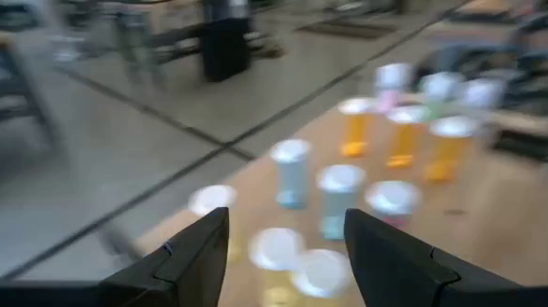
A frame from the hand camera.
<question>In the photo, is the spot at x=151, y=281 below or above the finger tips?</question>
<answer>Below.</answer>
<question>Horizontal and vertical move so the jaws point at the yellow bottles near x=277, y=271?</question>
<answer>0 centimeters left and 6 centimeters down.</answer>
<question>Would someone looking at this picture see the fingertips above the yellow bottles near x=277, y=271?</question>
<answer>Yes.</answer>
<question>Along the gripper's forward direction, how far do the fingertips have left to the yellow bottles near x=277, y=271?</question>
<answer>Approximately 5 centimeters.</answer>
